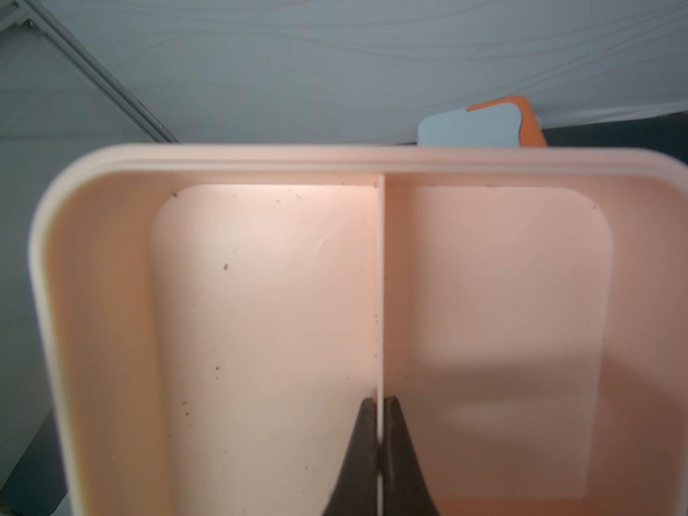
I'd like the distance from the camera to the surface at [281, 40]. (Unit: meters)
0.516

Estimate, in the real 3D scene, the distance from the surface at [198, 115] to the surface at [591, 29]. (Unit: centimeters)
76.8

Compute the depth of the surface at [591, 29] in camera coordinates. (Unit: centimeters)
38.6

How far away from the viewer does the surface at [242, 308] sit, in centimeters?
10.4

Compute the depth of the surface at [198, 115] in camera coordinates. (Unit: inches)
27.7

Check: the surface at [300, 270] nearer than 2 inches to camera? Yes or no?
no

